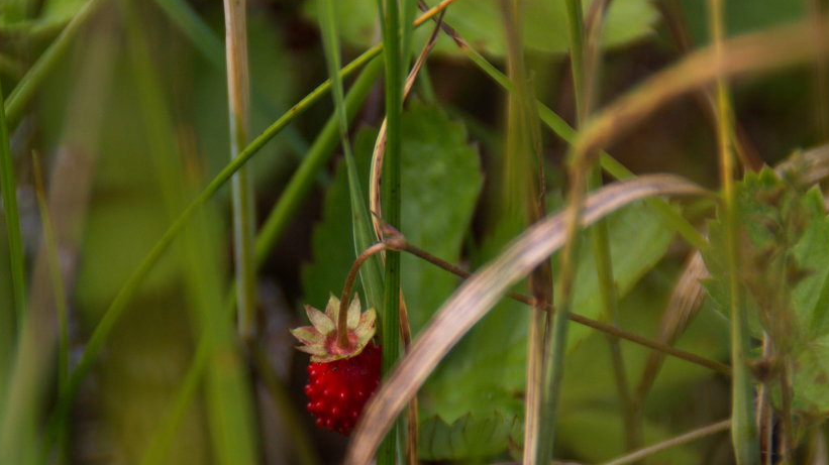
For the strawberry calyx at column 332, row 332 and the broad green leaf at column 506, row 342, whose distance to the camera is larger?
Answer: The more distant is the broad green leaf.
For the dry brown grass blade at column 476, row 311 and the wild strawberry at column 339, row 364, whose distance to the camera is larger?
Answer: The more distant is the wild strawberry.
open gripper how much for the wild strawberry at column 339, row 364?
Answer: Approximately 8 millimeters.
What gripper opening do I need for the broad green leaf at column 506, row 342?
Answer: My estimate is 24 millimeters.
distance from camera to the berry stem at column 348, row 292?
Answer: About 132 millimeters.
